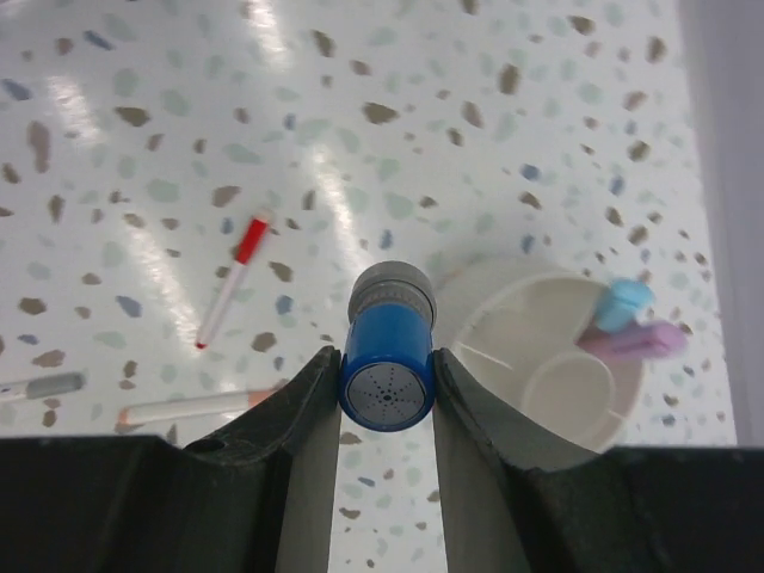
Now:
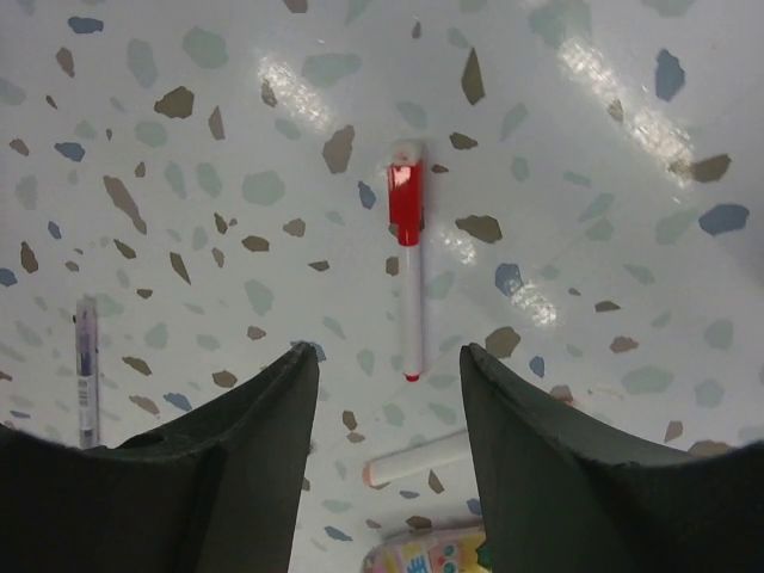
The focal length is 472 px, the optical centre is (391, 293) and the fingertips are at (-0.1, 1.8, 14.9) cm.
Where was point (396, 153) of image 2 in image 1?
[257, 213]
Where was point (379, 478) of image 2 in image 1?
[135, 419]
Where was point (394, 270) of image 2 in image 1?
[221, 274]
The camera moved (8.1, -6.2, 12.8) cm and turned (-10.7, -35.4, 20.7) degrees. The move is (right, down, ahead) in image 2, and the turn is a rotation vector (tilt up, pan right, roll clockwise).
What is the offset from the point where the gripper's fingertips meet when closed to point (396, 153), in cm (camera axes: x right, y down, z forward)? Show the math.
Match in image 1: (257, 213)
Lens distortion: small
Without the rotation = (257, 213) rotated by (10.7, 35.4, -20.7) degrees = (515, 118)
Disparity in x = 515 - 396 = 119 px
Pixels from centre = 515 - 391 = 124 px
Depth = (focal length * move right - pixels from centre * move ahead) / disparity = (472 * 8.1 - 124 * 12.8) / 119 = (3823.2 - 1587.2) / 119 = 2236 / 119 = 18.8 cm
Right of the camera = (x - centre x) * depth / focal length = (396 - 391) * 18.8 / 472 = 0.2 cm
Down from the camera = (y - centre y) * depth / focal length = (153 - 293) * 18.8 / 472 = -5.6 cm
Offset = (right, down, depth) - fingertips = (0.2, -5.6, 18.8) - (-0.1, 1.8, 14.9) = (0.3, -7.4, 3.9) cm
Would the fingertips close on that exact spot? no
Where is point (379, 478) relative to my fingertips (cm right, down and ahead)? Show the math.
Match in image 1: (135, 419)
Lens distortion: small
Without the rotation = (135, 419) rotated by (10.7, 35.4, -20.7) degrees = (484, 342)
Disparity in y = 342 - 478 = -136 px
Pixels from centre = 342 - 293 = 49 px
Depth = (focal length * move down - pixels from centre * move ahead) / disparity = (472 * (-6.2) - 49 * 12.8) / (-136) = (-2926.4 - 627.2) / (-136) = -3553.6 / (-136) = 26.1 cm
Right of the camera = (x - centre x) * depth / focal length = (379 - 391) * 26.1 / 472 = -0.7 cm
Down from the camera = (y - centre y) * depth / focal length = (478 - 293) * 26.1 / 472 = 10.2 cm
Offset = (right, down, depth) - fingertips = (-0.7, 10.2, 26.1) - (-0.1, 1.8, 14.9) = (-0.6, 8.4, 11.2) cm
Would the fingertips close on that exact spot? no
